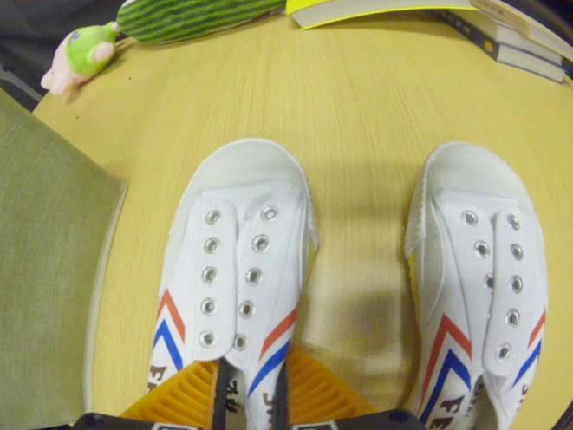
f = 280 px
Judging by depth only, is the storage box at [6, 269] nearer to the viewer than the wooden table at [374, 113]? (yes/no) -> yes
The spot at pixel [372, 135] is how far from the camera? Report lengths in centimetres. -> I'd estimate 20.1cm.
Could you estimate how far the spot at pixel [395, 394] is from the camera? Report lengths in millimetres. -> The spot at pixel [395, 394] sits about 130mm away.
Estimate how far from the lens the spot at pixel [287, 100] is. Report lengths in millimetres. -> The camera is 234mm from the spot at pixel [287, 100].
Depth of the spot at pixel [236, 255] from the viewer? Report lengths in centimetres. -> 13.8cm from the camera.
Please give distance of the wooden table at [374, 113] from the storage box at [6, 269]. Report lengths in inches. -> Roughly 12.0in in a straight line.
